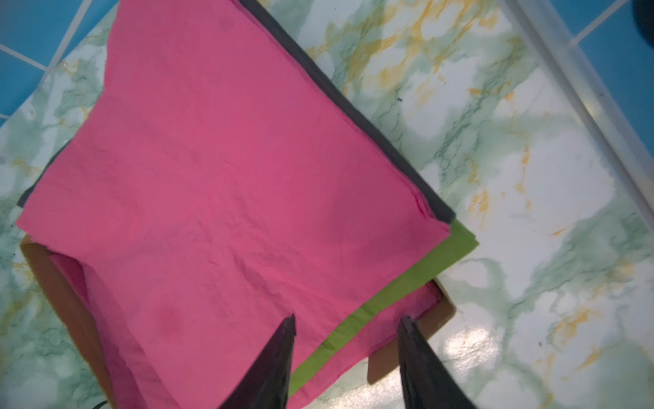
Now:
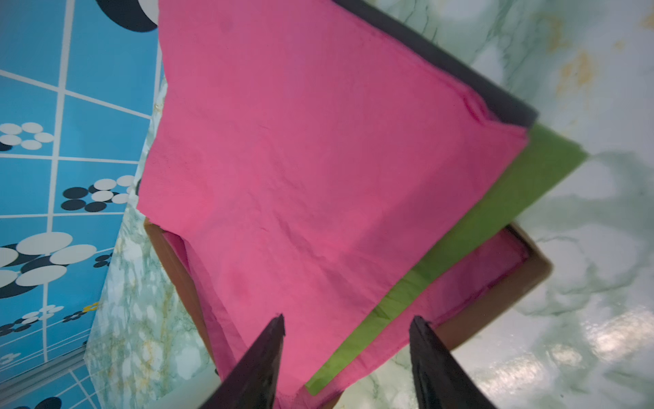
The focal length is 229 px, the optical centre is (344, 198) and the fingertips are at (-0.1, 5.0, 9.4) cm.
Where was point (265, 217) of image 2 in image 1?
[217, 251]
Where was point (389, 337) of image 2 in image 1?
[332, 366]
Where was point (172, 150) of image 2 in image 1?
[94, 160]
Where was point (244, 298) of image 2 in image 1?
[175, 337]
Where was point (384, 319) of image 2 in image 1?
[330, 351]
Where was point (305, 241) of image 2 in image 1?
[260, 279]
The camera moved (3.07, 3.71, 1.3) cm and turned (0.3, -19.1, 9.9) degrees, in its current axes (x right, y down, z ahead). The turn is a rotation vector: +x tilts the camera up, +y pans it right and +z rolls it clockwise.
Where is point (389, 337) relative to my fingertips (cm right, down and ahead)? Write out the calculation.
Same point in image 1: (332, 366)
Lens distortion: small, but non-square pixels can throw off triangulation
Estimated depth ≈ 12.4 cm
Right of the camera ≈ 2.4 cm
Down from the camera ≈ 7.1 cm
From the fingertips = (right, down, depth) − fingertips = (2.4, 7.1, 12.4) − (-0.1, 5.0, 9.4) = (2.5, 2.1, 3.0) cm
Between the fingers? no
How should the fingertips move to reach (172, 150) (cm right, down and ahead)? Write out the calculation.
Same point in image 1: (94, 160)
Lens distortion: small
With the camera's turn undone = (94, 160) rotated by (-0.3, 19.1, -9.9) degrees = (218, 198)
Shift in y = 198 − 150 = 48 px
Pixels from centre = 198 − 198 = 0 px
Depth = (focal length × move down − pixels from centre × move ahead) / shift = (229 × 3.71 − 0 × 1.3) / 48 = (849.59 − 0) / 48 = 849.59 / 48 = 17.7 cm
Right of the camera ≈ -13.5 cm
Down from the camera ≈ -3.5 cm
From the fingertips = (right, down, depth) − fingertips = (-13.5, -3.5, 17.7) − (-0.1, 5.0, 9.4) = (-13.4, -8.5, 8.3) cm
Between the fingers? no
